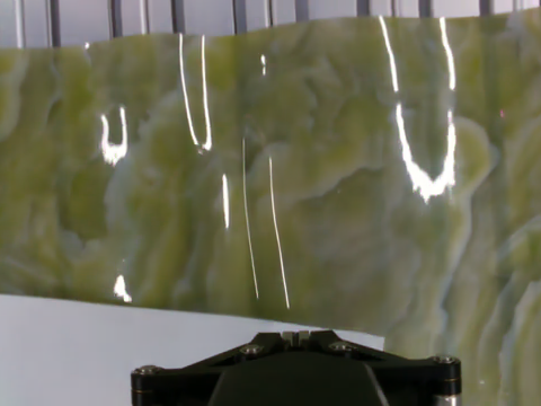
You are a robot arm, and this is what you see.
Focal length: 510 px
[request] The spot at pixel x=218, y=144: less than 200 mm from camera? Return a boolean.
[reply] False
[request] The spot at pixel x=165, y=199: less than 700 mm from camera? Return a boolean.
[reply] True
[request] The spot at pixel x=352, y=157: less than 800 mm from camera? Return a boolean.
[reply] True
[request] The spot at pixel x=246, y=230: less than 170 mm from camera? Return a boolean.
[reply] False
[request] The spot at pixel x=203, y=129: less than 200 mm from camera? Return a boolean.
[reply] False
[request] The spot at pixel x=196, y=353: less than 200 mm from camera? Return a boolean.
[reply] False
